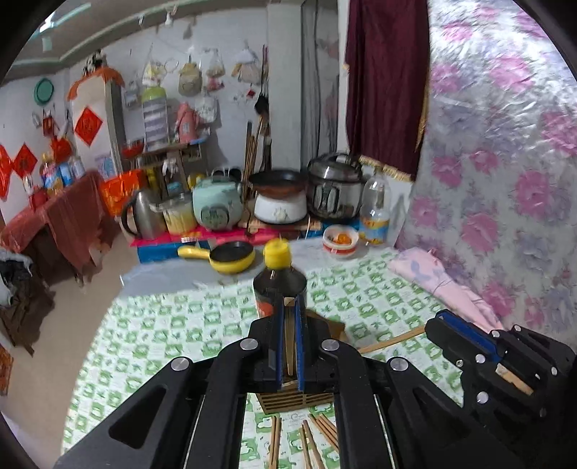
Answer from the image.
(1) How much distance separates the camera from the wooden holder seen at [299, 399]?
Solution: 11.3 in
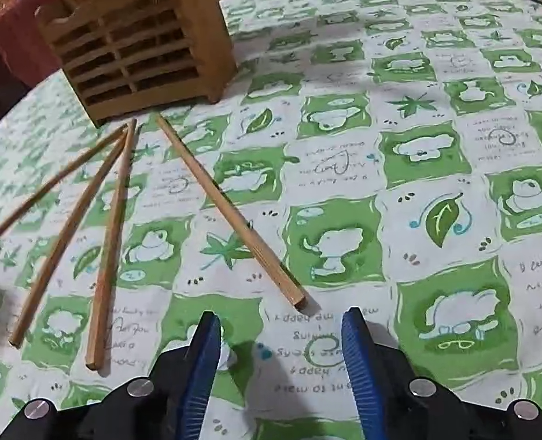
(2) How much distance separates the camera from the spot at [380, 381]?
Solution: 3.0 in
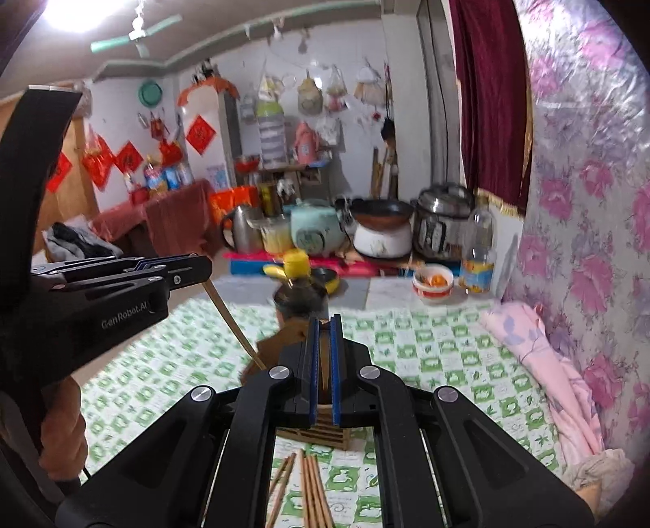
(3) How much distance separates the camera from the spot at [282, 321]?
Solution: 12.8 in
